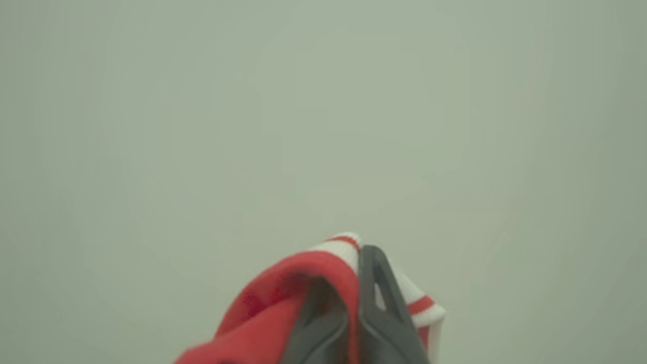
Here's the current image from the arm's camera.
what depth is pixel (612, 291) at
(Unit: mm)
711 mm
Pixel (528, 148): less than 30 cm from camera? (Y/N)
N
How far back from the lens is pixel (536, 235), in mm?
697 mm
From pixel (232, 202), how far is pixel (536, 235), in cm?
53.1 cm
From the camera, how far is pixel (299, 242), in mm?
679 mm
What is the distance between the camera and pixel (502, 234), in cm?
69.5 cm
